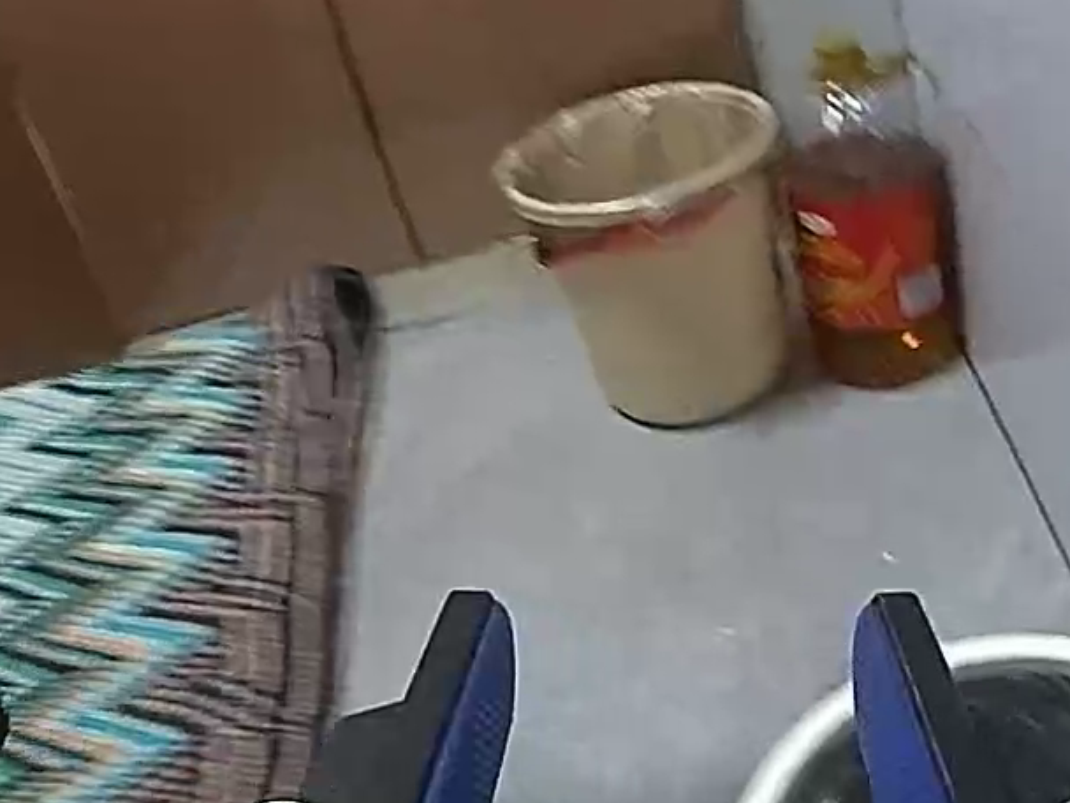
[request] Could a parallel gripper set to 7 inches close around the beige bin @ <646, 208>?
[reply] no
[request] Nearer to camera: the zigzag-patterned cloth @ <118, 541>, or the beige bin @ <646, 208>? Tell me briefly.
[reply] It's the zigzag-patterned cloth.
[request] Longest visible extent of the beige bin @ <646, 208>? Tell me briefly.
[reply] Roughly 14.0 inches at its longest.
